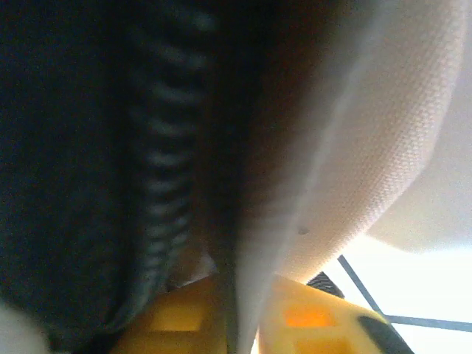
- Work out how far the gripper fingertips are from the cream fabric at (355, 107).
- 6.4 centimeters
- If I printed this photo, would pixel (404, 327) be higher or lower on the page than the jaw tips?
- lower
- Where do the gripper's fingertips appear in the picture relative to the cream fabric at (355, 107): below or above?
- below
